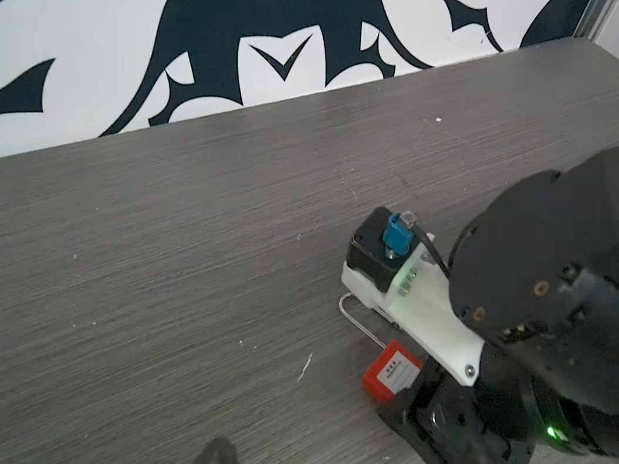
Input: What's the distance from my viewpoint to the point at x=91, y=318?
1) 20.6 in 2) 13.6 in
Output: 2
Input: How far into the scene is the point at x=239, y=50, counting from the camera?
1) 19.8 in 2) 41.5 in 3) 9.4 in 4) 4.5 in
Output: 1
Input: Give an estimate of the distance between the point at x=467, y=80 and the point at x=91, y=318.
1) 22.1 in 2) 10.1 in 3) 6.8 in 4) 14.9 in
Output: 1
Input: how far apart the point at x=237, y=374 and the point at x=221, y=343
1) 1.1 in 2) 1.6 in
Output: 1
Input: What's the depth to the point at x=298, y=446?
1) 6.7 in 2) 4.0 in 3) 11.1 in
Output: 3
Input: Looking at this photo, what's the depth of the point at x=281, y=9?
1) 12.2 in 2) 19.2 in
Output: 2
